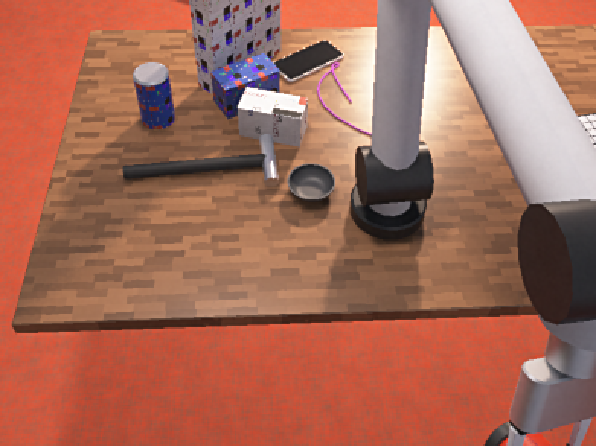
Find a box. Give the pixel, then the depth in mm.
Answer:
(241, 79), 1329 mm

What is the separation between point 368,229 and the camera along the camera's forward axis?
3.903 ft

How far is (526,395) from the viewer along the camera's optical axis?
63.1 cm

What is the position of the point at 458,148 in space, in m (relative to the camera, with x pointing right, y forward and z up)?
(0.310, 1.334, 0.146)

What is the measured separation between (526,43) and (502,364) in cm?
147.8

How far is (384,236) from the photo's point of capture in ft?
3.897

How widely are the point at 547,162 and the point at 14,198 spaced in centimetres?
208.3

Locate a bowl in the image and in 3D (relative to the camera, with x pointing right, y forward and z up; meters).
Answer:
[311, 181], at (0.025, 1.271, 0.078)

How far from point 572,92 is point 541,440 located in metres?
0.943

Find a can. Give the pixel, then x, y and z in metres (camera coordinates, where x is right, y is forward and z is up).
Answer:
(154, 95), at (-0.265, 1.276, 0.239)

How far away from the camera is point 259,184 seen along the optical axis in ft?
4.166

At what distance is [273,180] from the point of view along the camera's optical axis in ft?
4.115

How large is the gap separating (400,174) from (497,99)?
0.450 metres

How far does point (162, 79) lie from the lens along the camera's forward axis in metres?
1.263

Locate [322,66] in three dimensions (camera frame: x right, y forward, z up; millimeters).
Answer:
(53, 1467, 339)

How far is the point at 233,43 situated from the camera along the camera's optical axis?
1.356 m

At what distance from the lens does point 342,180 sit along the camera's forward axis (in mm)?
1280
